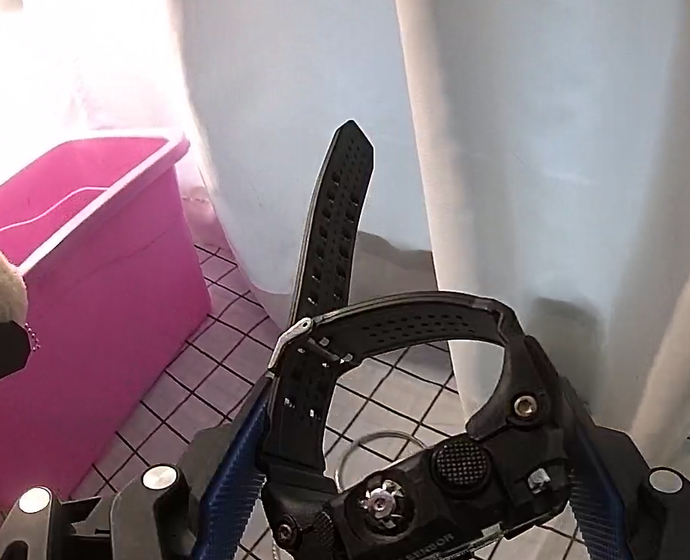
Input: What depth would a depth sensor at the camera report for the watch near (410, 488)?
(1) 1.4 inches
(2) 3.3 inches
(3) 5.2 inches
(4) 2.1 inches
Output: 2
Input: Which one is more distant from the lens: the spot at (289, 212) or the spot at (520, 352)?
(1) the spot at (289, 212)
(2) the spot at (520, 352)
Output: 1
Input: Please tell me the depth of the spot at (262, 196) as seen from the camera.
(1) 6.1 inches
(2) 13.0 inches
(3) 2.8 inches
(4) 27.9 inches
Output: 2
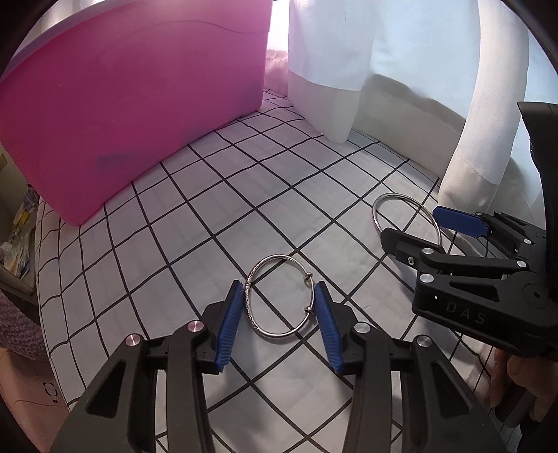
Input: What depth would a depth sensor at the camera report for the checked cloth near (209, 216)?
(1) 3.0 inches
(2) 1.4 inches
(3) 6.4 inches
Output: 3
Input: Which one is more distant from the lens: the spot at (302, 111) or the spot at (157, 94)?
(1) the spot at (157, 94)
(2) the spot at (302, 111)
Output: 2
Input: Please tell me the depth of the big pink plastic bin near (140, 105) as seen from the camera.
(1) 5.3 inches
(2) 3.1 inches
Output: 1
